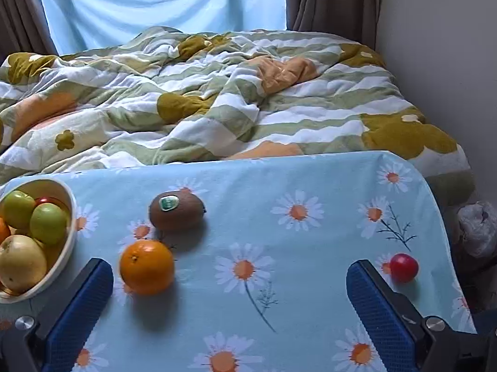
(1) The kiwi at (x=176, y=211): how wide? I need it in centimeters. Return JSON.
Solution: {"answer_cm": 6.5}
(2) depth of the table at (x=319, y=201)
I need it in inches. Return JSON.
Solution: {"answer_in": 13.5}
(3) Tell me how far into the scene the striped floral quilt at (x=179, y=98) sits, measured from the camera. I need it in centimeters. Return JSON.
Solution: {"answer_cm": 76.5}
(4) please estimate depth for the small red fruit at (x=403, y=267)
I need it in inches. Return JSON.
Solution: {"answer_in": 9.9}
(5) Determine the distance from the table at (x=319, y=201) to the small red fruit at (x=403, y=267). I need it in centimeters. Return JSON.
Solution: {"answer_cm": 13.5}
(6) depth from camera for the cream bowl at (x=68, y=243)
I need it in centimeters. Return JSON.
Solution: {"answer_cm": 29.3}
